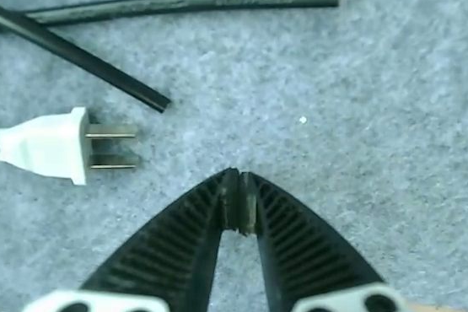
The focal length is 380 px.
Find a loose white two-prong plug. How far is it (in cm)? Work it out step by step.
Location: (61, 145)
Edges: (63, 114), (63, 177)
Size in the image = 177 - 114 = 63 px
Real size ≈ 2.0 cm
Distance = focal length * real size / size in the image = 380 * 2.0 / 63 = 12.1 cm
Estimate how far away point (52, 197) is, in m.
0.14
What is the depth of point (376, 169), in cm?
13.0
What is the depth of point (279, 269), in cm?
8.6
